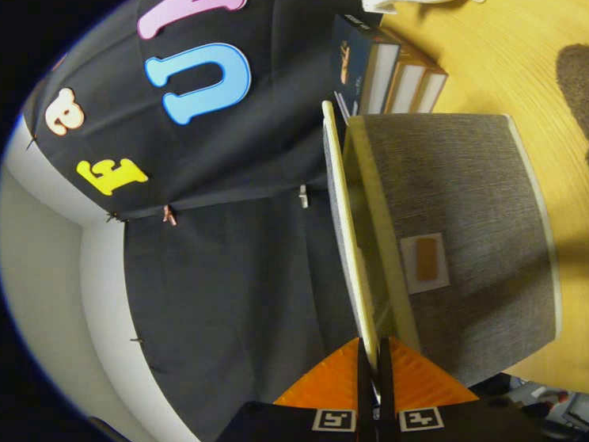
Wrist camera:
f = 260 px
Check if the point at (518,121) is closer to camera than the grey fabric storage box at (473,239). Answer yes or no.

No

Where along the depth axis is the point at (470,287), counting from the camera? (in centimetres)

It's roughly 14.0 centimetres from the lens.

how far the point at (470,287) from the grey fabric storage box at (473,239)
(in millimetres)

The distance is about 39 millimetres.

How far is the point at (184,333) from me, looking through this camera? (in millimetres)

That's 991 millimetres.

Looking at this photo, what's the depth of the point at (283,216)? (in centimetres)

119.0 centimetres, roughly.

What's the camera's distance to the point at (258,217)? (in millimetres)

1205 millimetres.

